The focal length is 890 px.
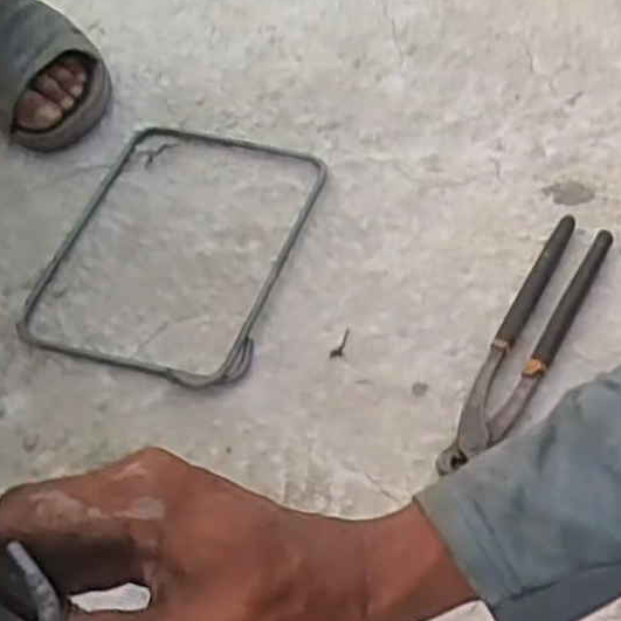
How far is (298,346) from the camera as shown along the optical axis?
0.643m

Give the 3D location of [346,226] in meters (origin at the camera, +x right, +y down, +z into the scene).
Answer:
(0.029, -0.066, 0.699)

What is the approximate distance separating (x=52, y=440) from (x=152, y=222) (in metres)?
0.189

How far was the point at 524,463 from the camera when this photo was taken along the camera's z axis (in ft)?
1.144

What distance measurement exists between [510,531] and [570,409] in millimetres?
56

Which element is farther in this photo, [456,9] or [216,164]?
[456,9]

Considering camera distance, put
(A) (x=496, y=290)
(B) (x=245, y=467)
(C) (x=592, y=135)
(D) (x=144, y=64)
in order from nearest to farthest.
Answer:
(B) (x=245, y=467), (A) (x=496, y=290), (C) (x=592, y=135), (D) (x=144, y=64)

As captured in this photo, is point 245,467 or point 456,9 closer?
point 245,467

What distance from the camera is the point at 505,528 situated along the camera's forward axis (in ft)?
1.117

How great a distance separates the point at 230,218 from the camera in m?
0.710

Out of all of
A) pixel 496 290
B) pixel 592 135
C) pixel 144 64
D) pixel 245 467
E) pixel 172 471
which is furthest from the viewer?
pixel 144 64

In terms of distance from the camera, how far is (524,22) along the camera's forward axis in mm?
793

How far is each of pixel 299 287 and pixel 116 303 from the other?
136 mm

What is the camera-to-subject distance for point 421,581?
343 millimetres

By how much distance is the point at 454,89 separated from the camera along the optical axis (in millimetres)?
766

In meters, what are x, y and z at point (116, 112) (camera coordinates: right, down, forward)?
(-0.169, -0.172, 0.776)

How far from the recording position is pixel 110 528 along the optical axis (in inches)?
12.59

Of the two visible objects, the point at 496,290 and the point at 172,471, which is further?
the point at 496,290

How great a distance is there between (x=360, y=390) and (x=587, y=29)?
1.382 feet

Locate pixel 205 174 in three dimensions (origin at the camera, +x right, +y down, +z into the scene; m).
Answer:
(-0.086, -0.112, 0.735)

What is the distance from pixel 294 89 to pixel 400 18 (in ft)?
0.439

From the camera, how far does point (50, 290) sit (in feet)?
2.243

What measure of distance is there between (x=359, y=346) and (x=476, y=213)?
5.90 inches
